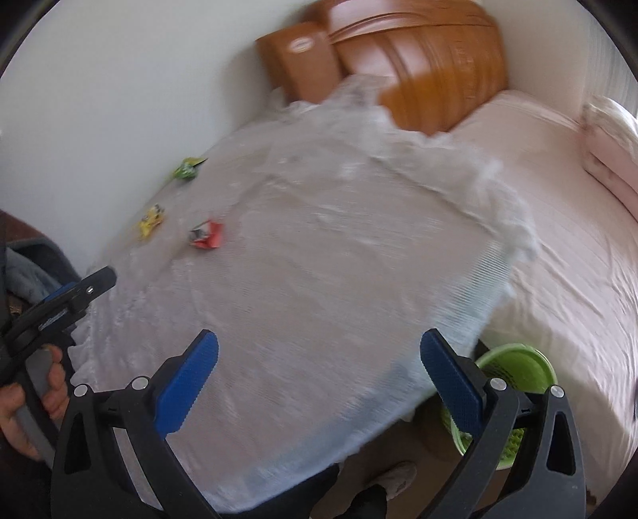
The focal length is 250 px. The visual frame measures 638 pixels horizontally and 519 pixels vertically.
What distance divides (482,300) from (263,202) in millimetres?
292

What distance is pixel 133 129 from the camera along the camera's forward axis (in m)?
0.366

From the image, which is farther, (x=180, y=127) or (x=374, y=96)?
(x=180, y=127)

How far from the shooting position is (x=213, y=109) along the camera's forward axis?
17.98 inches

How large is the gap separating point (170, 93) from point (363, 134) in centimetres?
43.5

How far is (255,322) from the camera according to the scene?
23.7 centimetres

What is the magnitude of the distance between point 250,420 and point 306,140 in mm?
373

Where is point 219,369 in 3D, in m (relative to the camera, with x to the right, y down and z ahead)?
(-0.101, 0.109, 0.220)

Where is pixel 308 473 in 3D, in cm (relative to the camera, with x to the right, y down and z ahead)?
(-1.1, 23.7, 20.2)

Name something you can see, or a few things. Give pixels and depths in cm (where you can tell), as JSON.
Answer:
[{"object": "bed", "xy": [558, 239]}, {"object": "cloth-covered desk", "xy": [319, 259], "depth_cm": 25.4}]

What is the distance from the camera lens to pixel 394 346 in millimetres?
190

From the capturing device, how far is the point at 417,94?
1.850 ft

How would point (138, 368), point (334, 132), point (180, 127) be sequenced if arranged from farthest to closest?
point (180, 127)
point (334, 132)
point (138, 368)

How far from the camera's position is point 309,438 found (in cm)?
17.3

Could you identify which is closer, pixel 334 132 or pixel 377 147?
pixel 377 147

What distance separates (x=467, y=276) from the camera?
0.659 feet

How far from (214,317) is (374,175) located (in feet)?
0.841

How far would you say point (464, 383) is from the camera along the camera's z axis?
6.7cm
